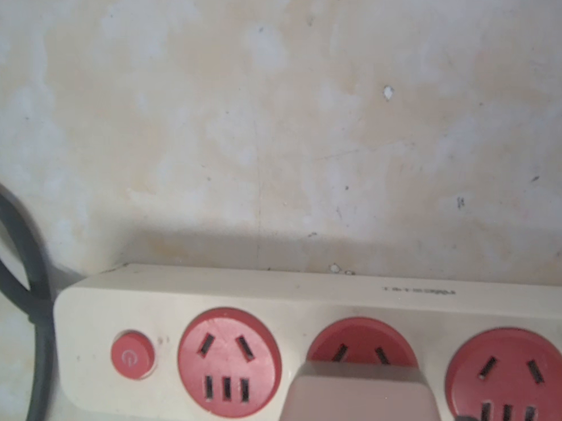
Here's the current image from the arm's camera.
- Would lifting the small orange button at pixel column 132, row 355 straight up in the picture leave it on the right side of the image?
= no
- If this photo were mirrored left-to-right, would the small orange button at pixel column 132, row 355 then appear to the right of the pale pink square adapter block at pixel column 358, row 408?
= yes
